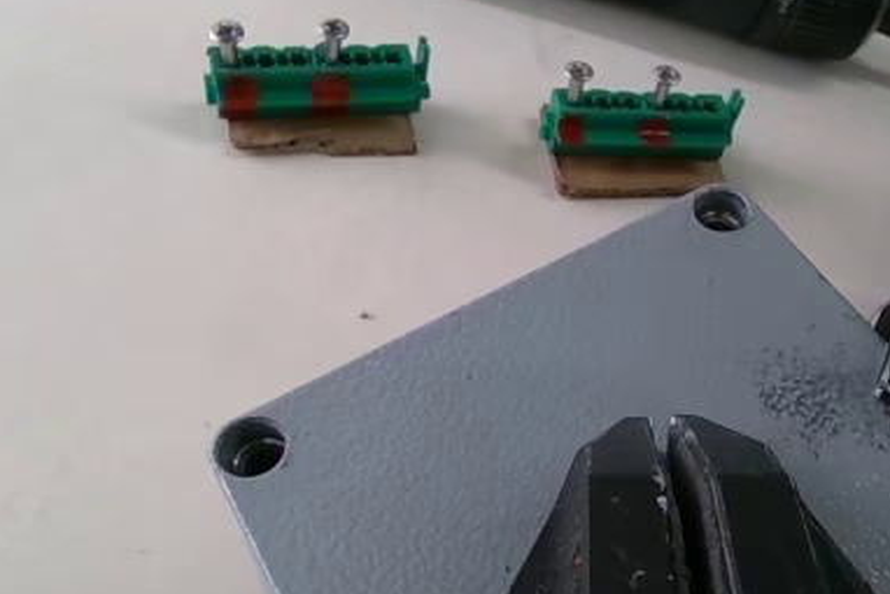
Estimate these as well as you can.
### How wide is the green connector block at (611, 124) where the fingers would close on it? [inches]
0.6 inches

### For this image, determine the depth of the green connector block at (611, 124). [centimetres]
21.7 centimetres

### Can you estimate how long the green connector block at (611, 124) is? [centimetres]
4.7 centimetres

